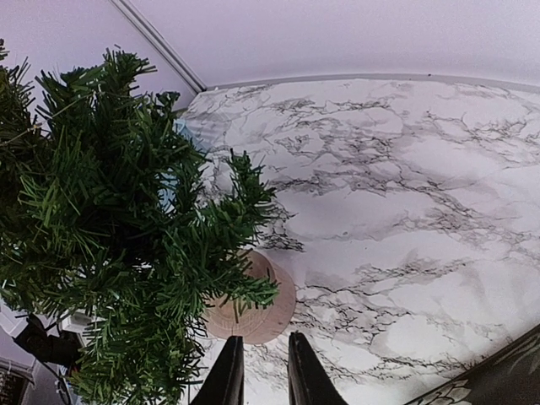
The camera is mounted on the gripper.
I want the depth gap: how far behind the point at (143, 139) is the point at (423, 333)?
0.086 metres
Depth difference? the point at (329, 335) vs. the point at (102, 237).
0.136 metres
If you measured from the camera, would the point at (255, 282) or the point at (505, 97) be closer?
the point at (255, 282)
